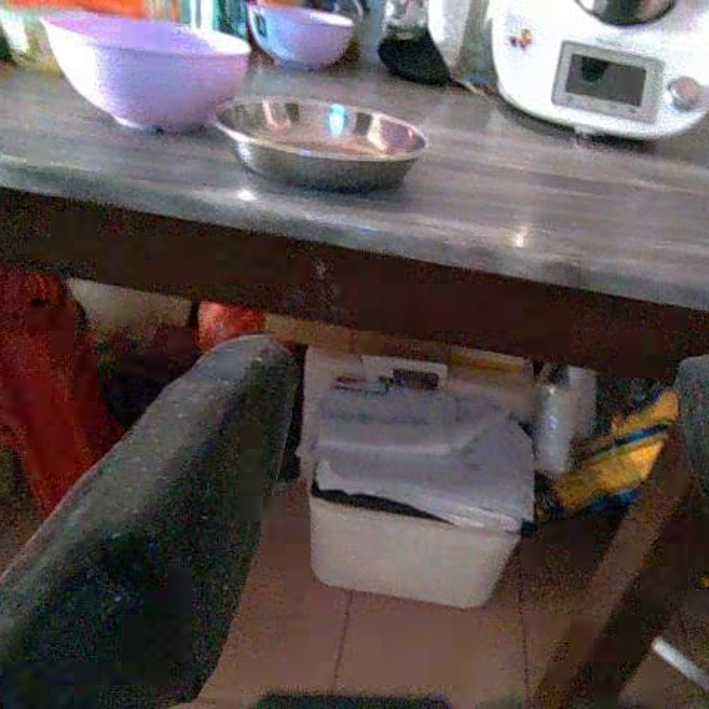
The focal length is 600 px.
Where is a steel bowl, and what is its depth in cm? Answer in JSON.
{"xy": [285, 133], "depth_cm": 46.0}
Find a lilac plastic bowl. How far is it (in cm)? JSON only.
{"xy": [157, 74], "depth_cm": 40.4}
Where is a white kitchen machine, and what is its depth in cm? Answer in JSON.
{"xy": [613, 67], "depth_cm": 69.3}
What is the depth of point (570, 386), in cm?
99.1
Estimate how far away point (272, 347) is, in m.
0.093
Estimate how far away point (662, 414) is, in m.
0.826
